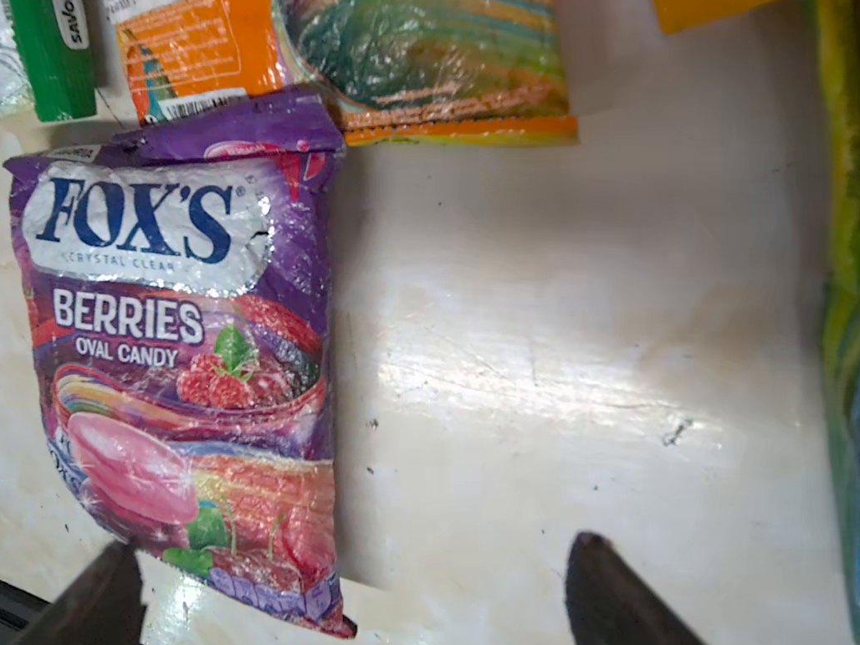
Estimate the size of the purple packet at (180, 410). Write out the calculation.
Real size ≈ 13.1 cm
Edges: (174, 124), (184, 570)
Size in pixels = √((184 - 174)² + (570 - 124)²) = 446 px
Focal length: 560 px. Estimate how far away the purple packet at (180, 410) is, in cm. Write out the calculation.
Depth = focal length · real size / size in pixels = 560 · 13.1 / 446 = 16.4 cm
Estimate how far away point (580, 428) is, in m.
0.146
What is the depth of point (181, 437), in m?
0.165
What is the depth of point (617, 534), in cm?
14.8
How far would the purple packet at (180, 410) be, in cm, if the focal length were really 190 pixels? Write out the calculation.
Depth = focal length · real size / size in pixels = 190 · 13.1 / 446 = 5.6 cm
